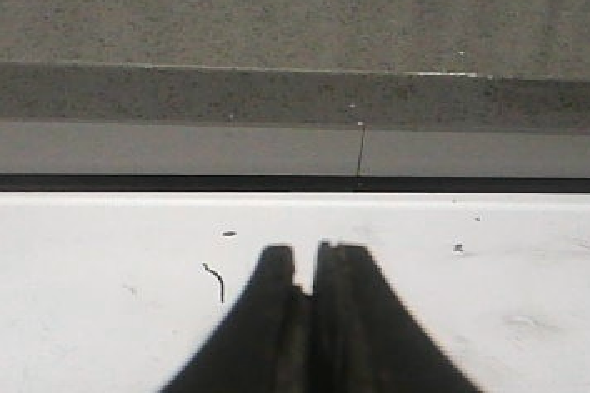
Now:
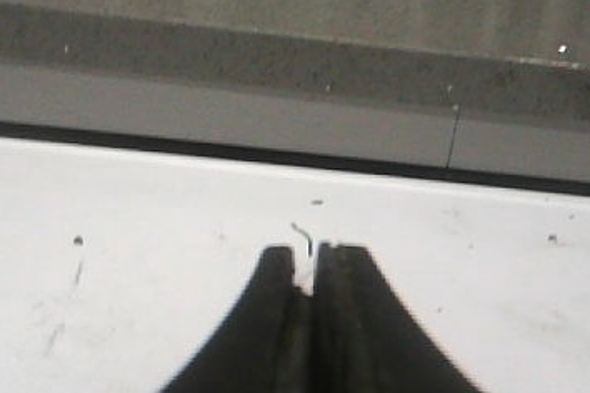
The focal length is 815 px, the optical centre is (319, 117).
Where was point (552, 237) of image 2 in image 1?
[459, 246]
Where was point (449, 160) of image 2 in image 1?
[359, 168]
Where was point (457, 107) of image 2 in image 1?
[361, 122]
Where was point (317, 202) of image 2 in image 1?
[229, 233]
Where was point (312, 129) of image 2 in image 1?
[219, 153]
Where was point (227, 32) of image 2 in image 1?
[121, 71]
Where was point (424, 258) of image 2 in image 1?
hidden
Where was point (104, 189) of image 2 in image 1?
[9, 242]
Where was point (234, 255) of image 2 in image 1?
[146, 308]
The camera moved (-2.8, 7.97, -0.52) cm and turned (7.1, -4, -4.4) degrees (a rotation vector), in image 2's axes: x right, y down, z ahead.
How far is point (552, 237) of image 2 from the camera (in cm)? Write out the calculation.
Match in image 1: (459, 246)
Lens distortion: small
With the camera's turn undone = (459, 246) rotated by (-7.1, 4, 4.4) degrees = (509, 368)
Disparity in y = 368 − 237 = 131 px
Pixels from centre = 368 − 117 = 251 px
Depth = (focal length × move down − pixels from centre × move ahead) / disparity = (815 × 7.97 − 251 × (-0.52)) / 131 = (6495.55 − (-130.52)) / 131 = 6626.07 / 131 = 50.6 cm
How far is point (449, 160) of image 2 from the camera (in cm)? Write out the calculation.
Match in image 1: (359, 168)
Lens distortion: small
With the camera's turn undone = (359, 168) rotated by (-7.1, 4, 4.4) degrees = (409, 276)
Disparity in y = 276 − 160 = 116 px
Pixels from centre = 276 − 117 = 159 px
Depth = (focal length × move down − pixels from centre × move ahead) / disparity = (815 × 7.97 − 159 × (-0.52)) / 116 = (6495.55 − (-82.68)) / 116 = 6578.23 / 116 = 56.7 cm
